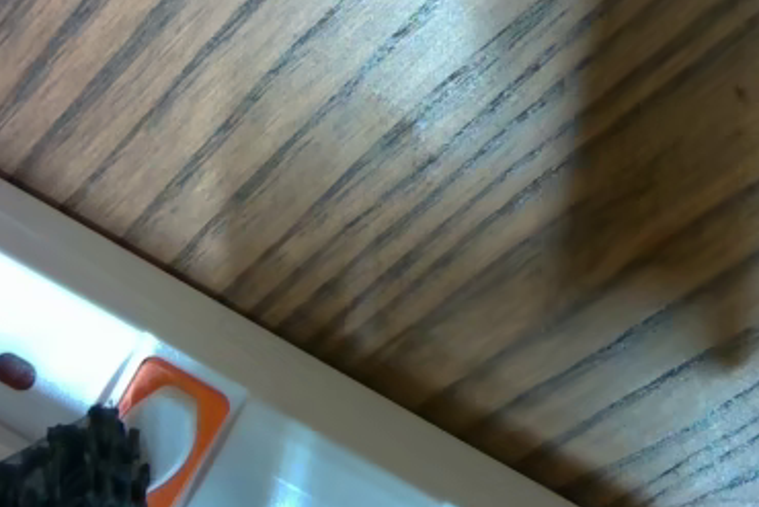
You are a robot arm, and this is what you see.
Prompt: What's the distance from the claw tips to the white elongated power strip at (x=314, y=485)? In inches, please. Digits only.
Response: 1.0

